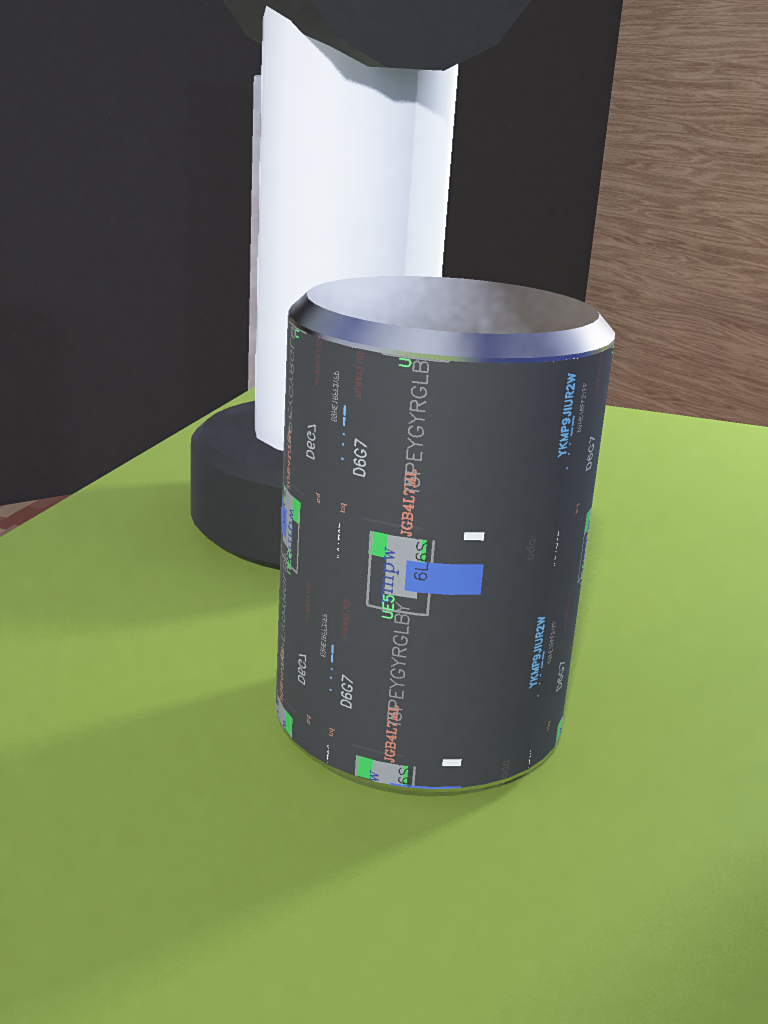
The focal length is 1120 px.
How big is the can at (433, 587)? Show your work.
Actual span ~ 12.5 cm
Endpoints: (419, 795), (454, 278)
Apparent span = sqrt((454 - 419)**2 + (795 - 278)**2) = 518 px
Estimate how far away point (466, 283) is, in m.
0.279
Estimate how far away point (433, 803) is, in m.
0.261
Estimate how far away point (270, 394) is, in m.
0.384
